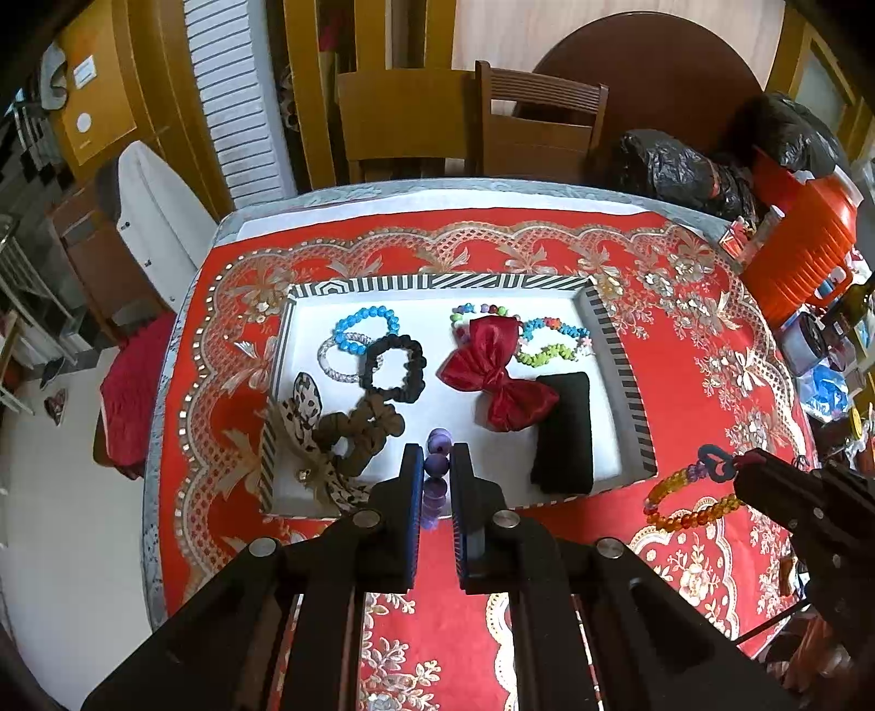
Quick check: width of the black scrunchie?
about 5.3 centimeters
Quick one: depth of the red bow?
about 30.4 centimeters
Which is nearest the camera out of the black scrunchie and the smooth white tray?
the black scrunchie
